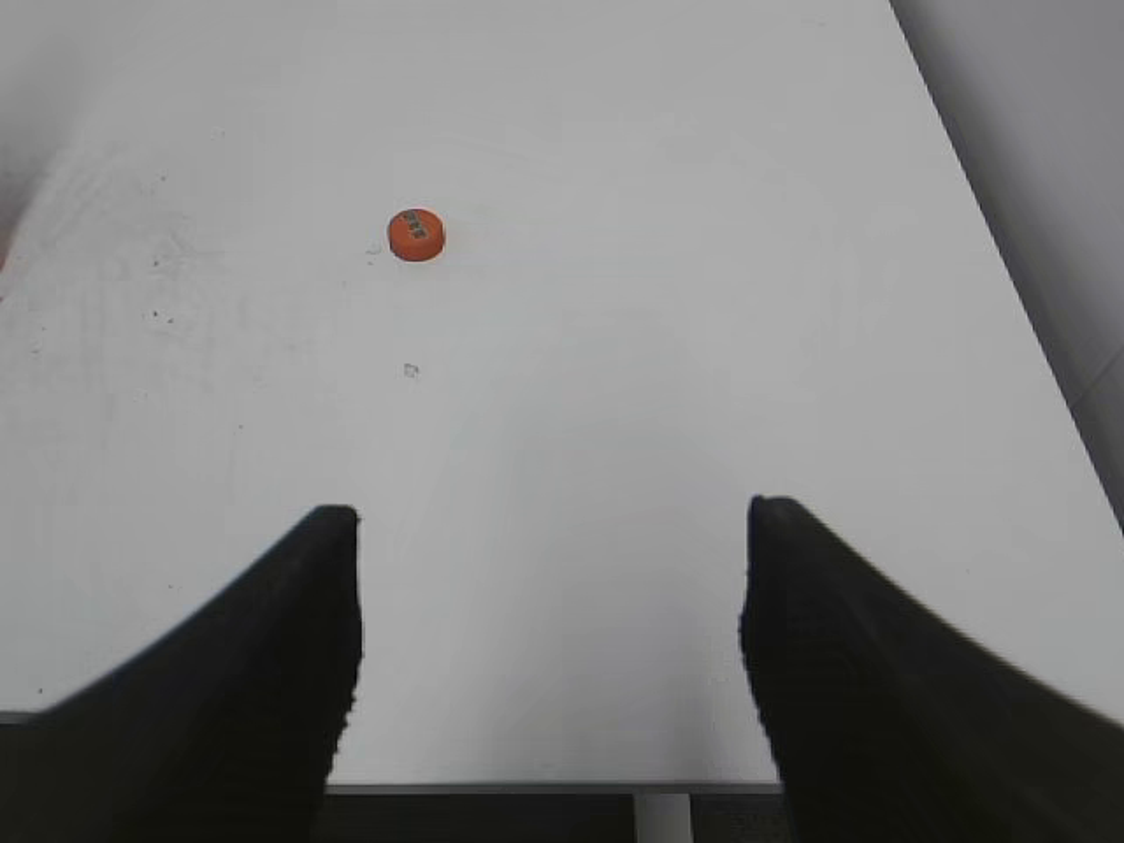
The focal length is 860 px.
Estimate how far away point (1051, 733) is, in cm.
6.8
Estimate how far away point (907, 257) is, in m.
0.47
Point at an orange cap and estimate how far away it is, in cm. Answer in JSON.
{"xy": [415, 232], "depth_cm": 44.7}
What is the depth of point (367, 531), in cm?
35.9
